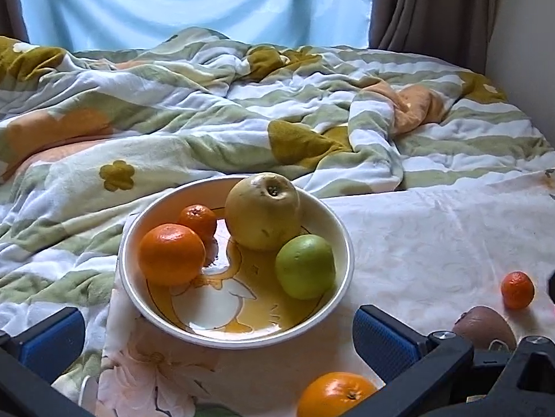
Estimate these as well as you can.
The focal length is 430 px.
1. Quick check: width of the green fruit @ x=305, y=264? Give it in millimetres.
~47 millimetres
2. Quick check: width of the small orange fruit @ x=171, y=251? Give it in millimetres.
~56 millimetres
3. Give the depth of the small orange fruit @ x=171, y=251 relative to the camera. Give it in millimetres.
~341 millimetres
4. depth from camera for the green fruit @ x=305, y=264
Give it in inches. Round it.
~13 inches
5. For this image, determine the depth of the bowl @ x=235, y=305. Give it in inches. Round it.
~14 inches
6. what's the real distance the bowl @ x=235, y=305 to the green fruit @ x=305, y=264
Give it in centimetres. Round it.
~7 centimetres
